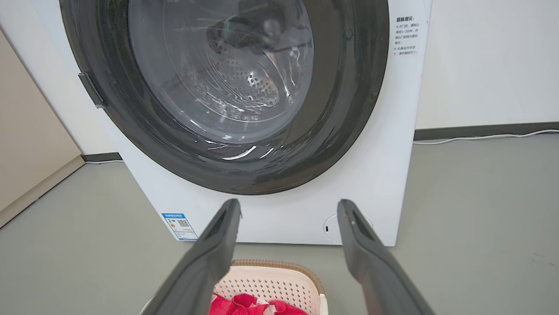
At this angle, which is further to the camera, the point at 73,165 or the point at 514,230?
the point at 73,165

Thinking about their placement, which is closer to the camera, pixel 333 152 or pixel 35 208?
pixel 333 152

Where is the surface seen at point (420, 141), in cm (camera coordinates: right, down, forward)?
(51.2, -5.8, 88.4)

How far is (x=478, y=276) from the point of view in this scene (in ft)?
1.39

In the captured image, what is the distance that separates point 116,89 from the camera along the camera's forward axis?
0.43 m

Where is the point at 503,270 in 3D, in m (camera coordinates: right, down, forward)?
(0.430, 0.214, 0.423)

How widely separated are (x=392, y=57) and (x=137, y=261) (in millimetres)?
776

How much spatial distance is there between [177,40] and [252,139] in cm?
20.1

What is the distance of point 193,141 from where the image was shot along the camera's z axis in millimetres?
469

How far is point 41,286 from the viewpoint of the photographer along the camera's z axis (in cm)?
65.1

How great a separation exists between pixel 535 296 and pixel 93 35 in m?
0.84

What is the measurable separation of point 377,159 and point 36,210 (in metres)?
1.39

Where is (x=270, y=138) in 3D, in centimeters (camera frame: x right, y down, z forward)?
(-1.6, -3.3, 43.4)

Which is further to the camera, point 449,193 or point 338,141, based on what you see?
point 449,193

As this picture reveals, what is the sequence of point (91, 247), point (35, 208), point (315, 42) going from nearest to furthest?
point (315, 42) → point (91, 247) → point (35, 208)

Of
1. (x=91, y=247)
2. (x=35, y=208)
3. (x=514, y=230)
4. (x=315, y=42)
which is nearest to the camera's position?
(x=315, y=42)

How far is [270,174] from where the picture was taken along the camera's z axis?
443 millimetres

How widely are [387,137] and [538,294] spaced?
386 mm

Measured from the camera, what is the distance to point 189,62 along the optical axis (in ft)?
1.46

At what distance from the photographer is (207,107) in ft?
1.56

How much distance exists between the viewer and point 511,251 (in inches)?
17.73

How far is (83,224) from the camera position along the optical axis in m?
0.88

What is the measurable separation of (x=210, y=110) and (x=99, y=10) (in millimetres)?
208
